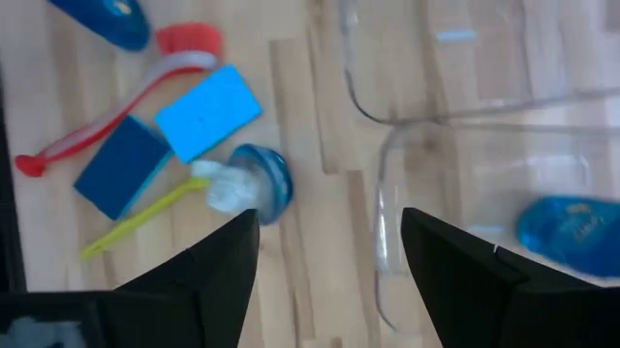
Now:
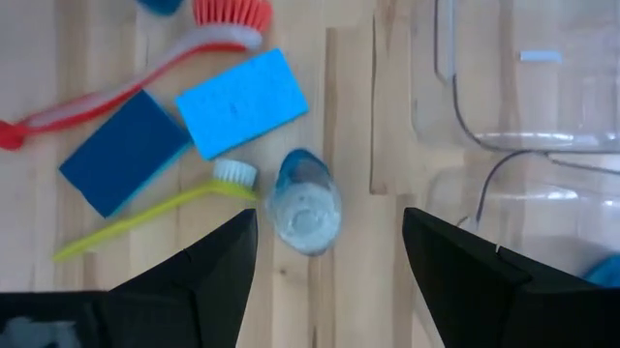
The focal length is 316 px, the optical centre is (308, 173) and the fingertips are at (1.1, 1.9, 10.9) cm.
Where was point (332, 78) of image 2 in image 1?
[278, 82]
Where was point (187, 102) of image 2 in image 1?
[164, 119]
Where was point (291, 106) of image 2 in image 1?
[246, 111]
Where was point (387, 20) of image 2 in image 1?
[319, 26]
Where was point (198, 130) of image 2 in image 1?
[176, 141]
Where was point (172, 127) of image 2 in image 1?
[155, 141]
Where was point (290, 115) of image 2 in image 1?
[246, 118]
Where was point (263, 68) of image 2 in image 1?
[219, 82]
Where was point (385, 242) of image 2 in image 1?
[342, 215]
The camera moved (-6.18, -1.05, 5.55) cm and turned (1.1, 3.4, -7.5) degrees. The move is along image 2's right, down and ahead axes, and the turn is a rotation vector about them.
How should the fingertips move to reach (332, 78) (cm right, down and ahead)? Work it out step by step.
In image 1: (278, 82)
Lens distortion: small
With the camera's turn undone = (278, 82) rotated by (-1.1, -3.4, 7.5) degrees = (271, 84)
Shift in x = 271 - 332 = -61 px
Pixels from centre = 271 - 308 = -37 px
Depth = (focal length × move right - pixels from centre × move ahead) / shift = (316 × (-6.18) - (-37) × 5.55) / (-61) = (-1952.88 - (-205.35)) / (-61) = -1747.53 / (-61) = 28.6 cm
Right of the camera = (x - centre x) × depth / focal length = (332 - 308) × 28.6 / 316 = 2.2 cm
Down from the camera = (y - centre y) × depth / focal length = (78 - 173) × 28.6 / 316 = -8.6 cm
Offset = (right, down, depth) - fingertips = (2.2, -8.6, 28.6) - (1.1, 1.9, 10.9) = (1.1, -10.5, 17.7) cm
Between the fingers? no
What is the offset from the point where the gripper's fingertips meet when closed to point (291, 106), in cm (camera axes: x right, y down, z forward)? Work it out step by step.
In image 1: (246, 111)
Lens distortion: small
With the camera's turn undone = (246, 111) rotated by (-1.1, -3.4, 7.5) degrees = (235, 108)
Shift in x = 235 - 291 = -56 px
Pixels from centre = 235 - 308 = -73 px
Depth = (focal length × move right - pixels from centre × move ahead) / shift = (316 × (-6.18) - (-73) × 5.55) / (-56) = (-1952.88 - (-405.15)) / (-56) = -1547.73 / (-56) = 27.6 cm
Right of the camera = (x - centre x) × depth / focal length = (291 - 308) × 27.6 / 316 = -1.5 cm
Down from the camera = (y - centre y) × depth / focal length = (106 - 173) × 27.6 / 316 = -5.9 cm
Offset = (right, down, depth) - fingertips = (-1.5, -5.9, 27.6) - (1.1, 1.9, 10.9) = (-2.6, -7.8, 16.7) cm
Between the fingers? no
